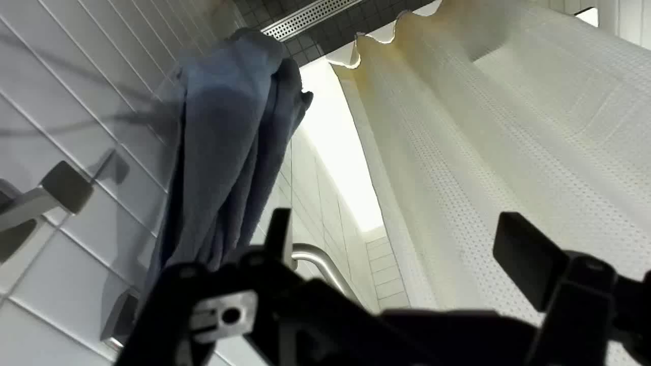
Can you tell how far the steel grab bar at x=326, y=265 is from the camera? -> 86cm
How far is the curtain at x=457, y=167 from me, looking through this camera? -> 69cm
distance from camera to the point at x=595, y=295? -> 9cm
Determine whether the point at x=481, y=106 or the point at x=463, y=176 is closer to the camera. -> The point at x=463, y=176
